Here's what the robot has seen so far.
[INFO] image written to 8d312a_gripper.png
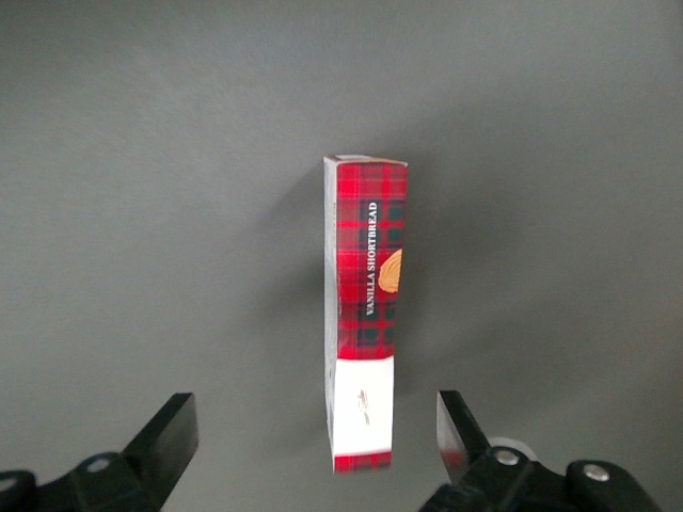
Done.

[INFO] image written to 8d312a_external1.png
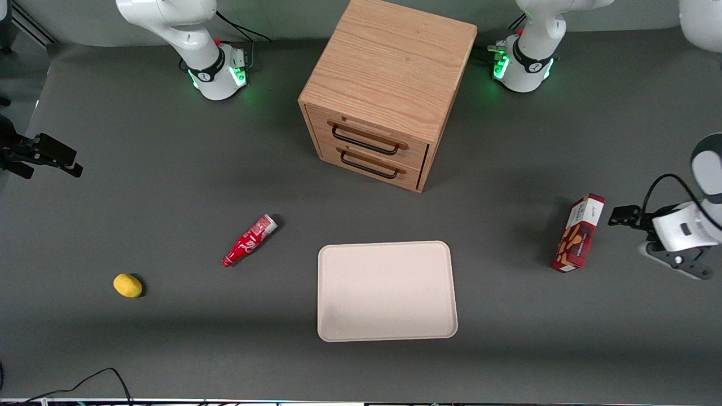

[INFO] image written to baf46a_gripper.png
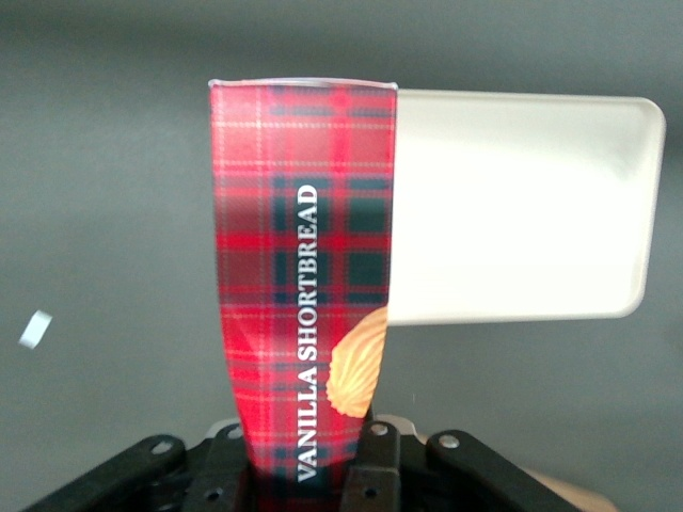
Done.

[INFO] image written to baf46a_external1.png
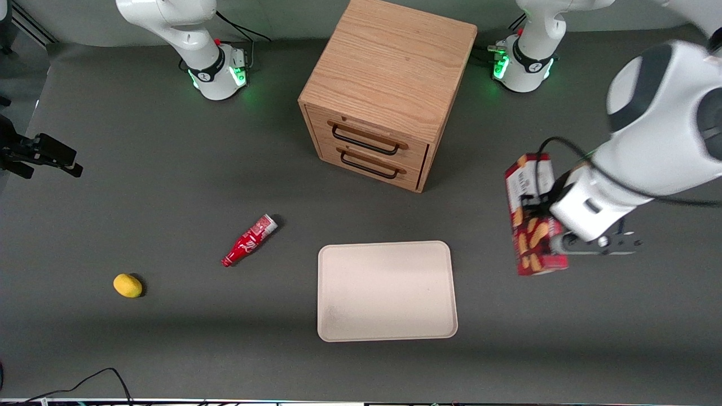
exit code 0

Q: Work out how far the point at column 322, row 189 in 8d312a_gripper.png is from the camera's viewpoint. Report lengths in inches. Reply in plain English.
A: The camera is 13.0 inches from the point at column 322, row 189 in 8d312a_gripper.png.
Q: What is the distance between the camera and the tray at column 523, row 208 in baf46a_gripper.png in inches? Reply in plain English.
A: Roughly 19.7 inches.
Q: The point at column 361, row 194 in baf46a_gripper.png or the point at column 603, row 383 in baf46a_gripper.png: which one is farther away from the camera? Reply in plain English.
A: The point at column 603, row 383 in baf46a_gripper.png, it's more distant.
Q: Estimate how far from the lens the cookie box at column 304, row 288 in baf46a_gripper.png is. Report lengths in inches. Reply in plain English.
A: Around 3.8 inches.
